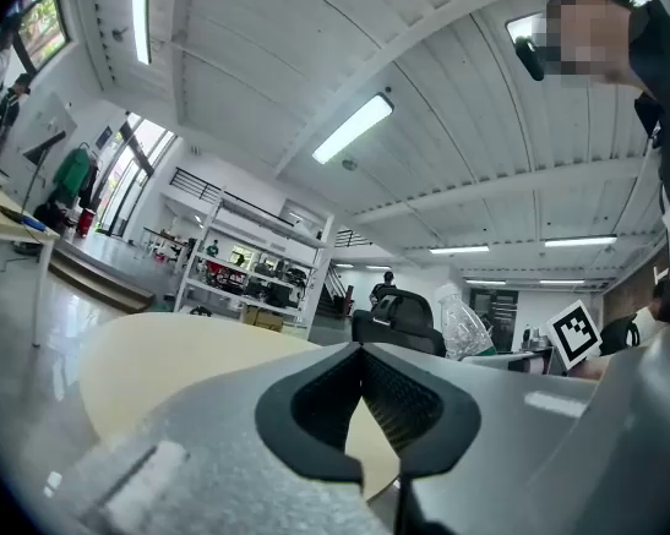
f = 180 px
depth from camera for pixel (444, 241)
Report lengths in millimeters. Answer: approximately 3782 mm
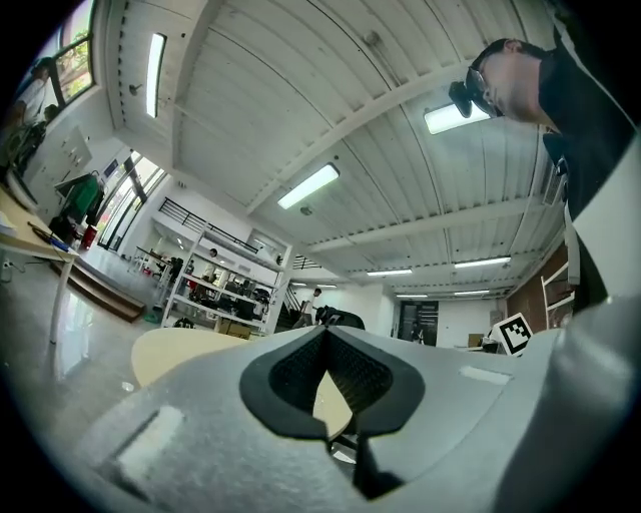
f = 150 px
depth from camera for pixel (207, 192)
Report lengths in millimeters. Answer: approximately 2599 mm
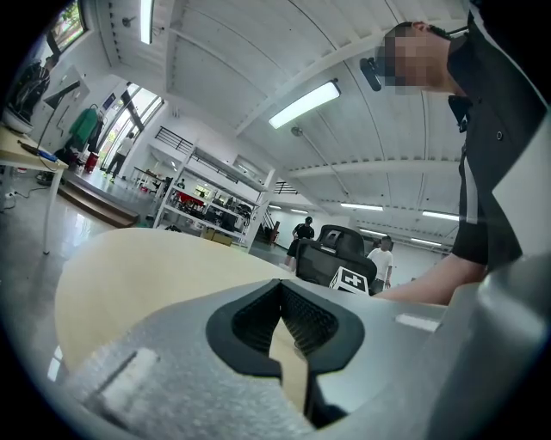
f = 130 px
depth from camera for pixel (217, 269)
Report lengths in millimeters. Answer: approximately 467 mm
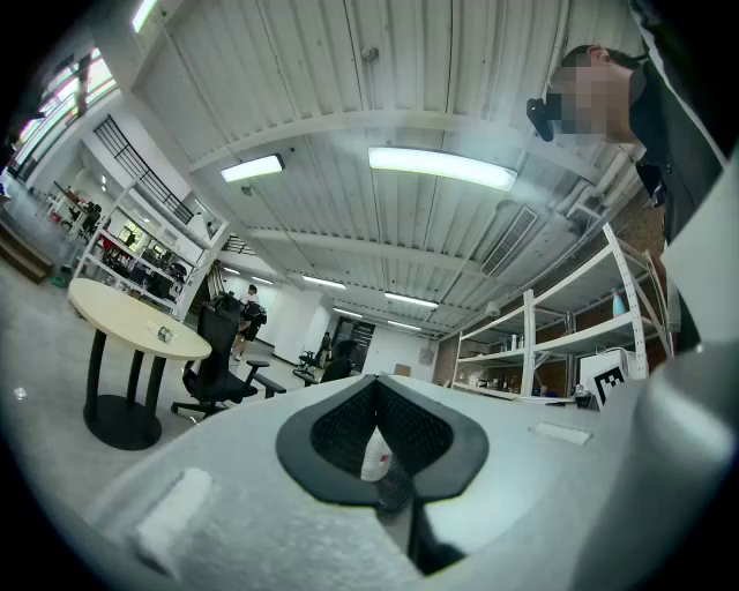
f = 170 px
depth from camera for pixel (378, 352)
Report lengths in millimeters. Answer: approximately 5374 mm
